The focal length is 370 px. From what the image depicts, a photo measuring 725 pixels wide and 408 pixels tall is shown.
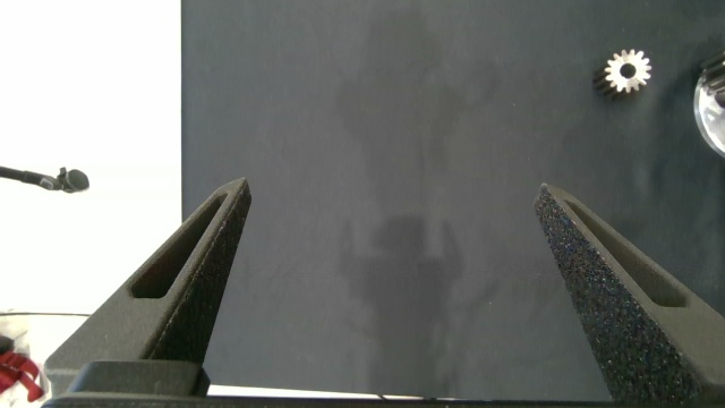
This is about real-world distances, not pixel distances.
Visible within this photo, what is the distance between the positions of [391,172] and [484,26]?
189 mm

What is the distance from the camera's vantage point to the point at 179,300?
2.98 inches

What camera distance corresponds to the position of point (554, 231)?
114mm

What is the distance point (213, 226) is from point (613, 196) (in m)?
0.420

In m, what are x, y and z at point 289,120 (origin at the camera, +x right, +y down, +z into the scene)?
(-0.084, -0.095, 0.423)

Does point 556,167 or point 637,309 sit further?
point 556,167

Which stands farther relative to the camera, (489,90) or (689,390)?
(489,90)

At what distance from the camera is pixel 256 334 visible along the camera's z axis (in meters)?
0.427

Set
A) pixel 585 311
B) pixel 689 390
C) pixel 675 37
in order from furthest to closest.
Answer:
pixel 675 37, pixel 585 311, pixel 689 390

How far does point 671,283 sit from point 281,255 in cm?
38.2

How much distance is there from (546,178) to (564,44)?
0.476 ft

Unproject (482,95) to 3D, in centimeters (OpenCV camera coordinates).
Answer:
(13.1, -11.8, 40.1)

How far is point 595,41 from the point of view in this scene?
388 mm

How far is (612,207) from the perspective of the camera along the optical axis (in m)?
0.385

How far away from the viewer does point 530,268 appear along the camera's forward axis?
15.51 inches

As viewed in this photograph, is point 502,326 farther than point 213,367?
No

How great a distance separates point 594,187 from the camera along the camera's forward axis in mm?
388

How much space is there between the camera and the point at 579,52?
390 mm

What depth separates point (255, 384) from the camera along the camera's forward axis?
426 mm

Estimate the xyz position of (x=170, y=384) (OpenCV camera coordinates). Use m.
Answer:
(-0.032, 0.030, 0.060)

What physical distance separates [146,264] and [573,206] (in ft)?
0.384

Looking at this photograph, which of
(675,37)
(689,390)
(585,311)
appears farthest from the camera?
(675,37)

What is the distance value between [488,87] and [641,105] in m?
0.159
